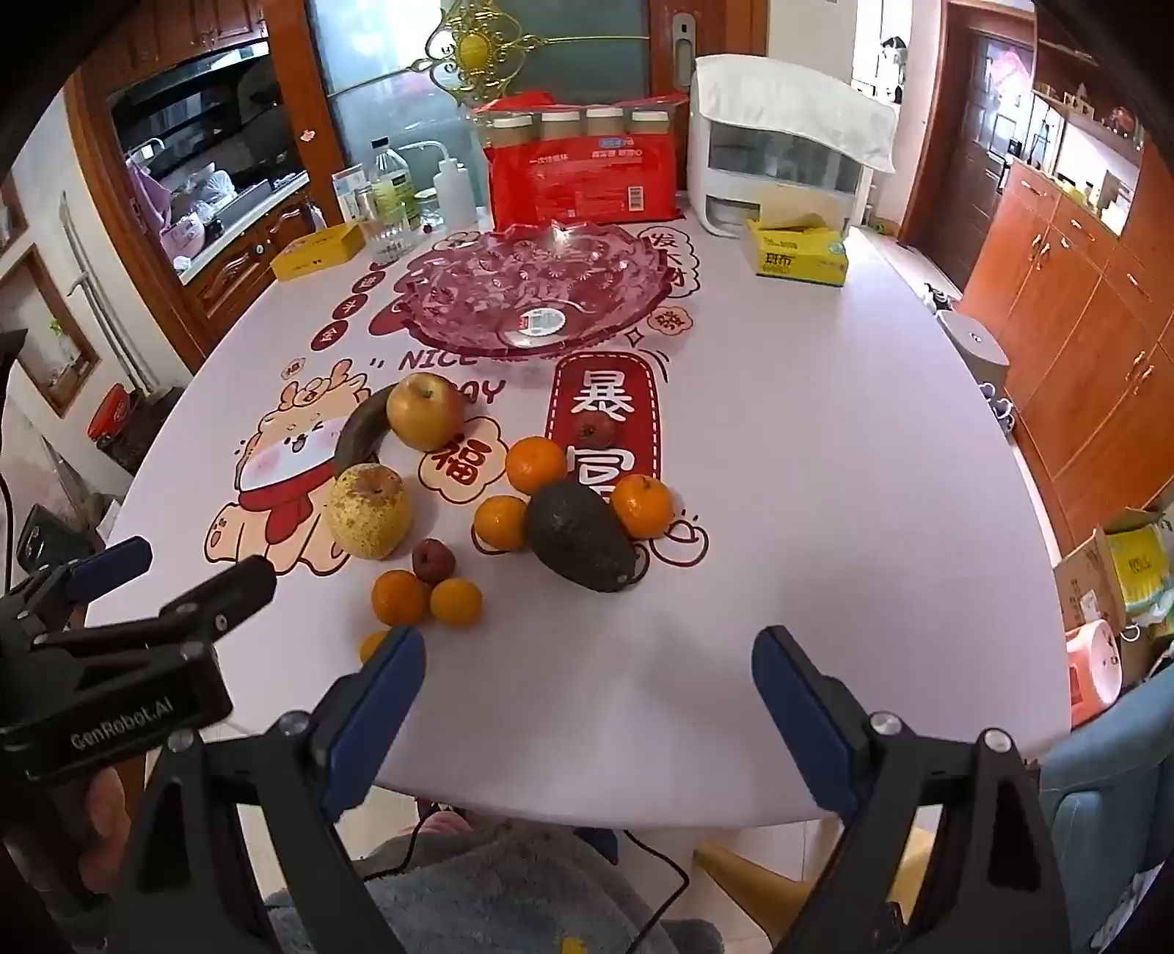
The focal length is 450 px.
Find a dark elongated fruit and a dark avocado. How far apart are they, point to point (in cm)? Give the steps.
Dark elongated fruit: at (365, 428), depth ≈ 36.2 cm
Dark avocado: at (577, 534), depth ≈ 27.1 cm
Offset in the image plane ≈ 21.1 cm
Depth offset = 36.2 − 27.1 = 9.1 cm
Total distance = √(offset in the image plane² + depth offset²) = √(21.1² + 9.1²) = 23.0 cm
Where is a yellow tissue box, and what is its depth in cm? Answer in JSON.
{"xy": [780, 253], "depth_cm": 46.8}
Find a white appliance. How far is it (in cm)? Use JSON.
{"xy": [784, 144], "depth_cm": 42.2}
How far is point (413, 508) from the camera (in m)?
0.342
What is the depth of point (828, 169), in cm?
43.9
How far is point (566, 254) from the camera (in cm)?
47.8
